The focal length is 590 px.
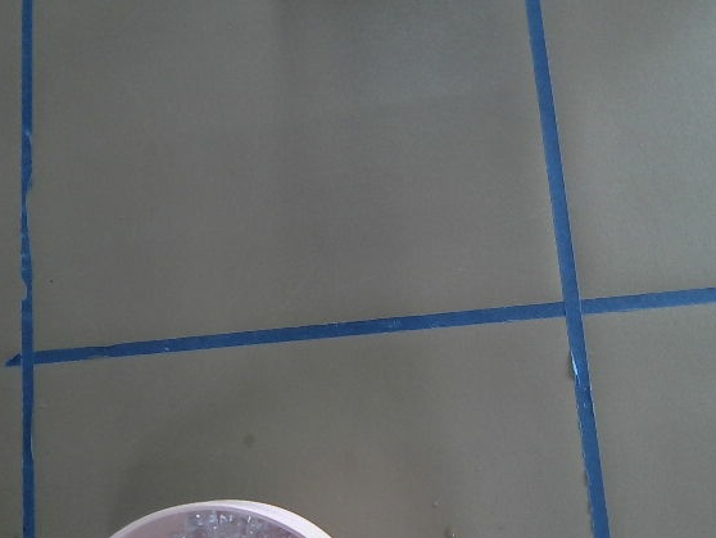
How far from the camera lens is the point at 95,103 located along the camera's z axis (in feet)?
1.546

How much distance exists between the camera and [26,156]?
18.75 inches

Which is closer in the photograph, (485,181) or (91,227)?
(485,181)

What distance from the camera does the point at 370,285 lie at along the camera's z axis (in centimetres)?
42.2

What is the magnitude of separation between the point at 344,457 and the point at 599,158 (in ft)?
0.889

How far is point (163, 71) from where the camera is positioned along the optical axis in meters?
0.465

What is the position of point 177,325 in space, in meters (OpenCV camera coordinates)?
(-0.134, 0.042, 0.441)

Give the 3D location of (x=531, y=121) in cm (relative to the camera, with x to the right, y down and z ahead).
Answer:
(12.2, -10.4, 41.6)

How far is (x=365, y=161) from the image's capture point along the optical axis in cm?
43.2

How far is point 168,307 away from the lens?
44.4cm

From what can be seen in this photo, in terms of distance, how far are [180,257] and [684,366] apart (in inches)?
14.11

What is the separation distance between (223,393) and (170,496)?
0.271 ft

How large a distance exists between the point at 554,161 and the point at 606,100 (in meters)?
0.055

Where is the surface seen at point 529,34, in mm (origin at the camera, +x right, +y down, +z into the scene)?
(123, -168, 423)

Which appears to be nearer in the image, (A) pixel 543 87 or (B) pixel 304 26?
(A) pixel 543 87

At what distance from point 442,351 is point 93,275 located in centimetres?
27.0

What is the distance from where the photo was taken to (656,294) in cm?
39.2

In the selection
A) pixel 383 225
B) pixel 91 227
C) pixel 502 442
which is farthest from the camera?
pixel 91 227

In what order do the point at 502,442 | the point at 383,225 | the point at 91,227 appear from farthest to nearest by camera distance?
the point at 91,227, the point at 383,225, the point at 502,442

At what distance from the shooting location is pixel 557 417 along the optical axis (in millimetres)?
393

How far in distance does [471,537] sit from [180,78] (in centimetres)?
39.5

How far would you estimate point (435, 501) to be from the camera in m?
0.399

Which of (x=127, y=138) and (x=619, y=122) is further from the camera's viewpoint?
(x=127, y=138)
